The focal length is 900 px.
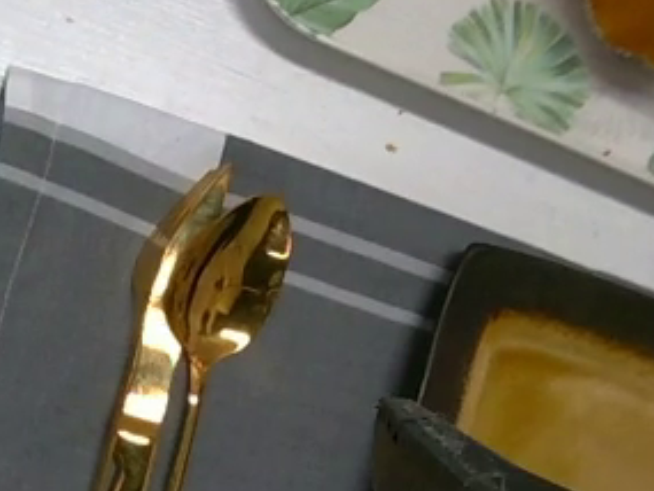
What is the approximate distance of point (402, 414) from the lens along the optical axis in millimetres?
136

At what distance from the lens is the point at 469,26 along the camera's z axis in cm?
42.3

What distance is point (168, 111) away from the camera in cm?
36.1

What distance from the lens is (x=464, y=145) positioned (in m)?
0.415

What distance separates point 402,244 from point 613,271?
110 millimetres

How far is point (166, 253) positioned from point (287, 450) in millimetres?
92

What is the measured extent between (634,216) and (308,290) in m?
0.168

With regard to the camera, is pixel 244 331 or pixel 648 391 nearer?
pixel 244 331

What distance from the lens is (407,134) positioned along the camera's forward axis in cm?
40.5

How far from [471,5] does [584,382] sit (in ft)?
0.564

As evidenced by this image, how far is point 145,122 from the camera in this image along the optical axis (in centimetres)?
35.1

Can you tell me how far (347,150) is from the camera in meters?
0.391

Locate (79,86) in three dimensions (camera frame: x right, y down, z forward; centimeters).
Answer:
(-9.5, -6.2, 34.1)

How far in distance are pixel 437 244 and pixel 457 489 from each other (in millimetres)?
290

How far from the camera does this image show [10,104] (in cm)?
31.8

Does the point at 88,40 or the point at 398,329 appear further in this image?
the point at 398,329

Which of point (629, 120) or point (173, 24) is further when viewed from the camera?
point (629, 120)

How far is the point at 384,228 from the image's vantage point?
1.270ft

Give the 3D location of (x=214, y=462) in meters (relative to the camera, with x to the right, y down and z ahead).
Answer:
(-0.043, 0.084, 0.342)

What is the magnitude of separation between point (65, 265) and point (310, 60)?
5.46 inches

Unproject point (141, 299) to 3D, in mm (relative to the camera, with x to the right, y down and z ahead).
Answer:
(-69, 20, 333)

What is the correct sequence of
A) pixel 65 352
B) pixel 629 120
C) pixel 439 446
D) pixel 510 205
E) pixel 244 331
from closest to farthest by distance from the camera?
pixel 439 446
pixel 65 352
pixel 244 331
pixel 510 205
pixel 629 120

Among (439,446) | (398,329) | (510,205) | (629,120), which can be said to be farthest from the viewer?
(629,120)
